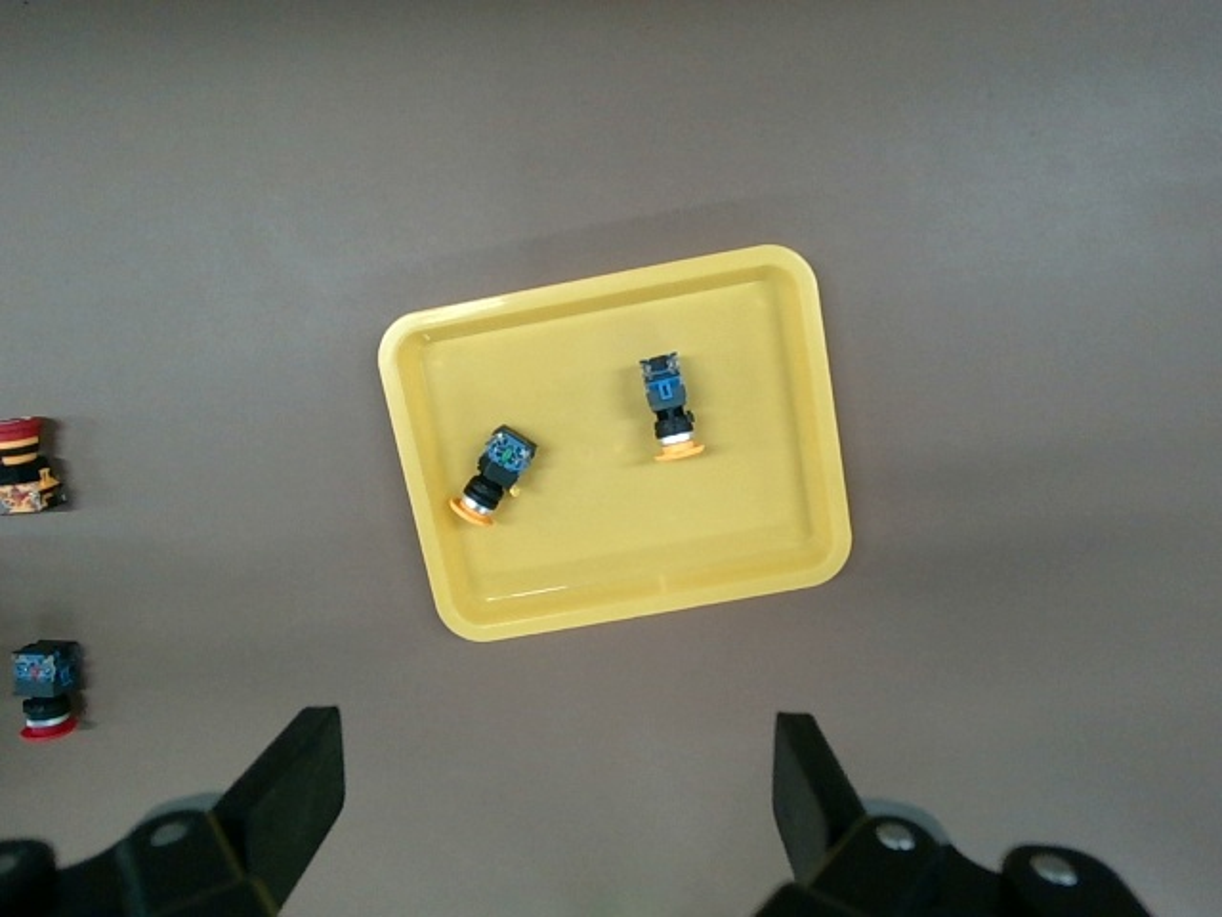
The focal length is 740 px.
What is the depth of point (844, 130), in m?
0.547
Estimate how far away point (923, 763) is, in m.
0.631
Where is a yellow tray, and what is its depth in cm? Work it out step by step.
Pixel: (613, 533)
Endpoints: (407, 484), (833, 407)
Size in the image = sqrt((833 - 407)^2 + (484 - 407)^2) = 433 px
Actual size ≈ 33.4 cm
Depth = focal length * actual size / size in the image = 740 * 33.4 / 433 = 57.1 cm
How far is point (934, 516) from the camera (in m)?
0.595
